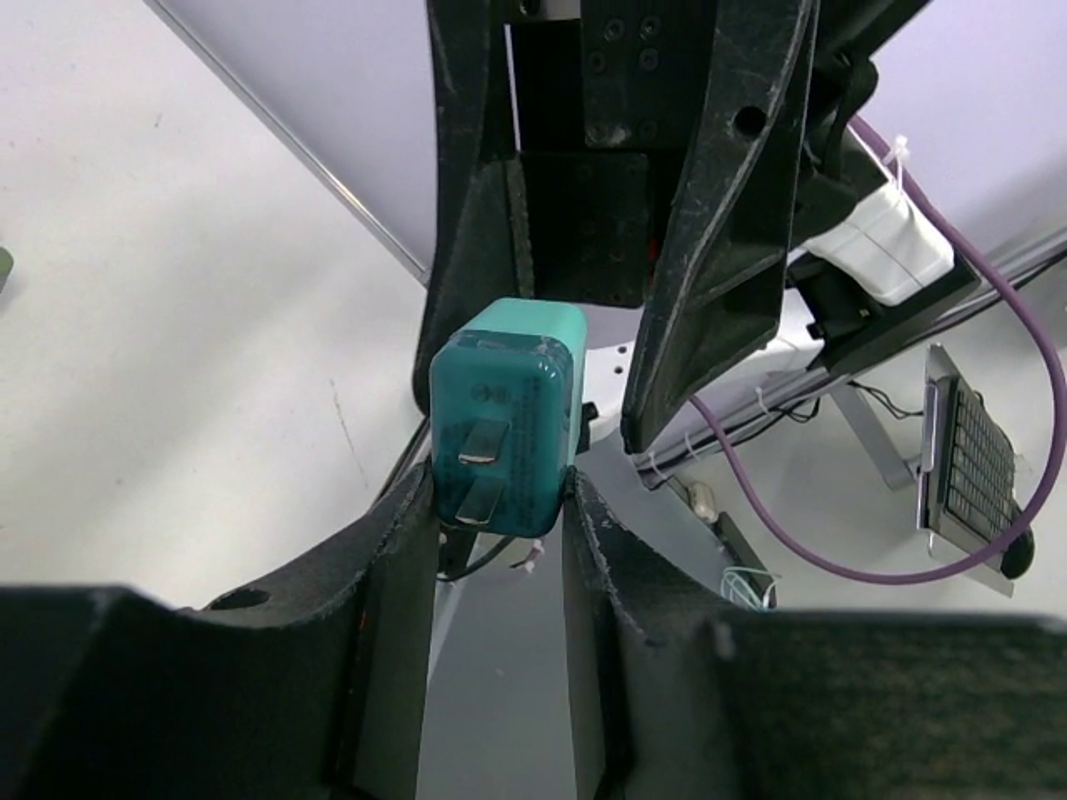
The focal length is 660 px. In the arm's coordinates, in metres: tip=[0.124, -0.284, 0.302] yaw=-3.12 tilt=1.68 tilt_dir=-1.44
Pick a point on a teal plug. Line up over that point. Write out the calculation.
Teal plug: at (505, 375)
Where the gripper would land: (56, 789)
Gap right in the image ≈ -0.024 m, after correcting for the viewing angle (in raw pixels, the point is right of the landing spot)
Gap up in the image ≈ -0.004 m
Image right, in the arm's axes = (cos(yaw), sin(yaw)) = (cos(-3.12), sin(-3.12)) = (-1.000, -0.022)
Image up, in the arm's axes = (-sin(yaw), cos(yaw)) = (0.022, -1.000)
Move = gap right × image right + gap up × image up = -0.024 × (-1.000, -0.022) + (-0.004) × (0.022, -1.000) = (0.024, 0.005) m
New position = tip + move = (0.124, -0.284) + (0.024, 0.005) = (0.148, -0.279) m
Distance to move = √(0.024² + 0.005²) = 0.025 m
Already lined up (within 0.02 m)? 0.025 ≥ 0.02, so no
